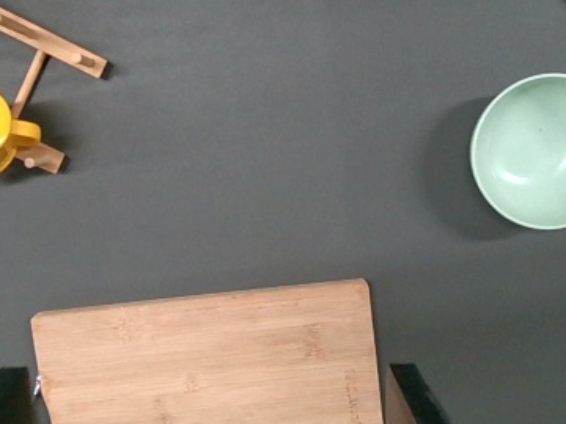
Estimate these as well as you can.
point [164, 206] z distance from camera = 59.3 centimeters
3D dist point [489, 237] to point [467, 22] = 20.6 centimeters
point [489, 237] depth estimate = 59.9 centimeters
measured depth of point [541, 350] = 61.5 centimeters
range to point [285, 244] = 59.8 centimeters
